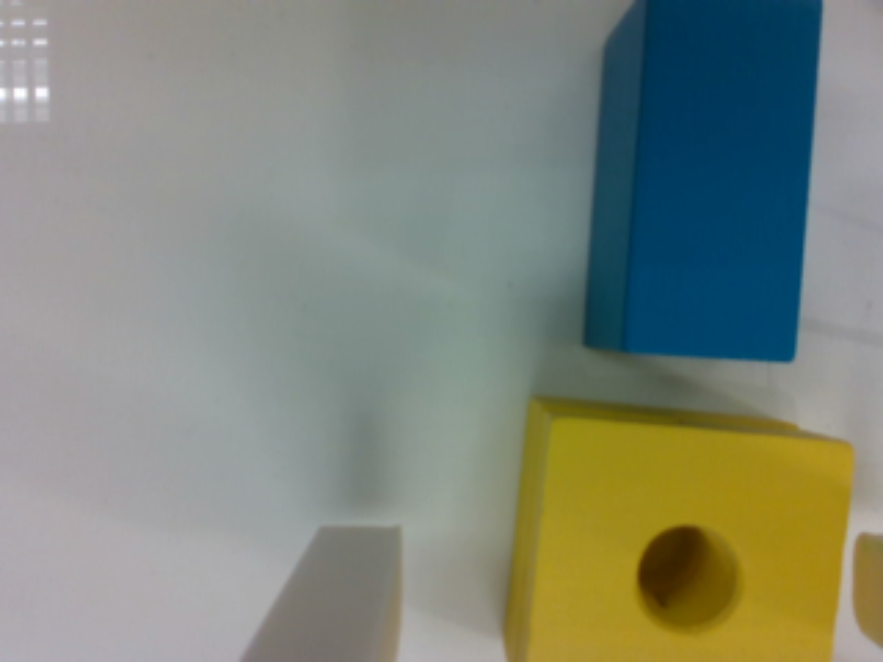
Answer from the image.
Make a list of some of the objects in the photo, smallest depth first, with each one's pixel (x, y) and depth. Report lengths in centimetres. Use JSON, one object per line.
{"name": "blue rectangular block", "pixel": [707, 122], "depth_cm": 13.8}
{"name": "yellow block with hole", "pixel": [644, 536], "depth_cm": 13.9}

